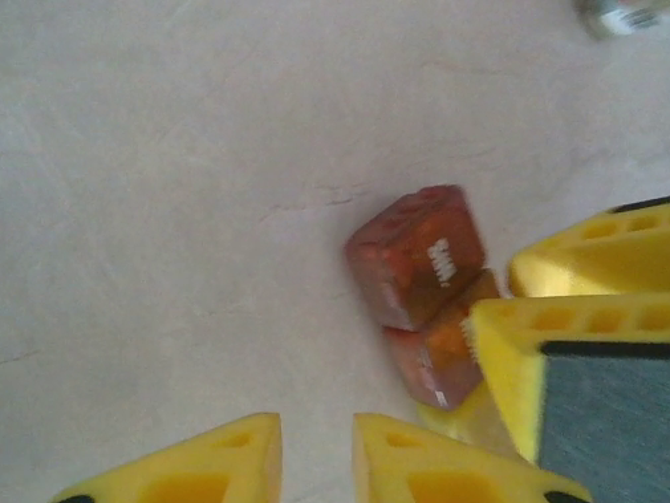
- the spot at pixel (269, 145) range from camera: 139mm
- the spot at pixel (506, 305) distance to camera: 140mm
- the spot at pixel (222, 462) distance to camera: 71mm
